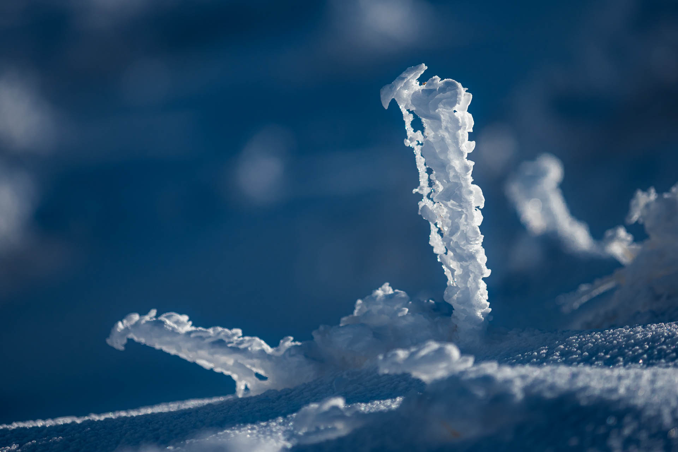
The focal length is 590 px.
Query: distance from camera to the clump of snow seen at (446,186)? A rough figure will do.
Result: approx. 164 mm
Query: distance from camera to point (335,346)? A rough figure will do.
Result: approx. 178 mm
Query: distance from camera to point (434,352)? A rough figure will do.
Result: approx. 103 mm
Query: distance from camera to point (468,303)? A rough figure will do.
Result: approx. 171 mm
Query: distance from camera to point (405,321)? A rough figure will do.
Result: approx. 180 mm
